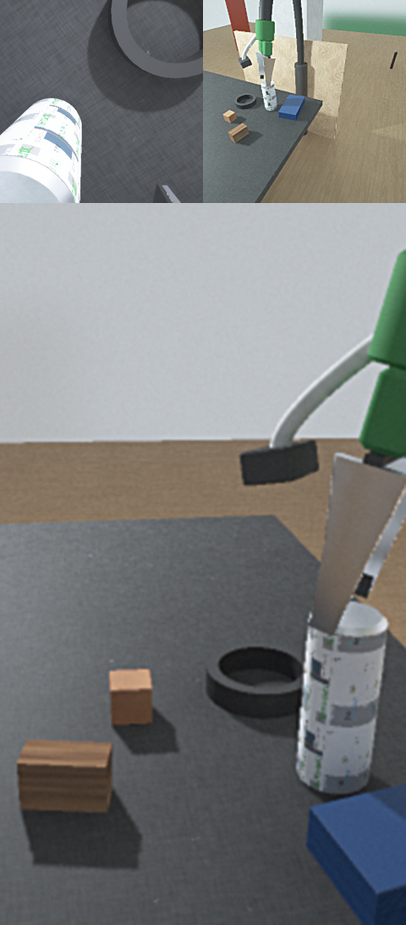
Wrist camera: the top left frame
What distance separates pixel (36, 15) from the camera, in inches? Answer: 7.9 in
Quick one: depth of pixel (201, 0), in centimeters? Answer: 20.8 cm
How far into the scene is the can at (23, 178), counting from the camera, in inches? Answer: 3.3 in
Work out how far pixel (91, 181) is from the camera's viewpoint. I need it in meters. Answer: 0.230 m
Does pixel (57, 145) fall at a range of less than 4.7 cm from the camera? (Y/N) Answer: N
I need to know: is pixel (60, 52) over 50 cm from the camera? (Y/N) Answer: N
